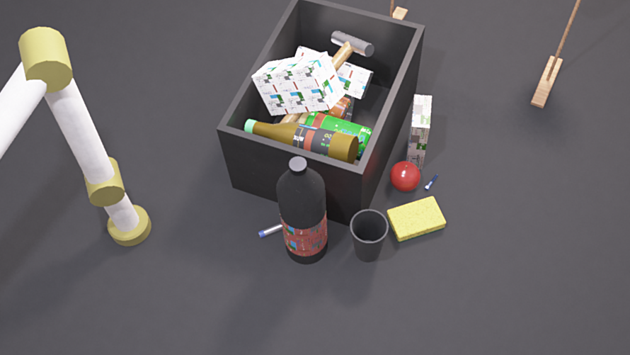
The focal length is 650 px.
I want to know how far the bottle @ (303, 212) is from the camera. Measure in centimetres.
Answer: 116
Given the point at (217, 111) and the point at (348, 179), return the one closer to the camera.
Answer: point at (348, 179)
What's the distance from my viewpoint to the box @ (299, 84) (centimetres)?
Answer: 127
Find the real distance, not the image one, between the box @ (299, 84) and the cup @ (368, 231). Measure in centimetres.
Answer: 33
